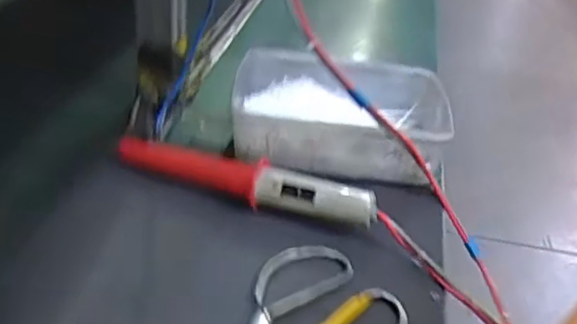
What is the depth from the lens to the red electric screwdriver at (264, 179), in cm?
56.9
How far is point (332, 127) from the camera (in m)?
0.625
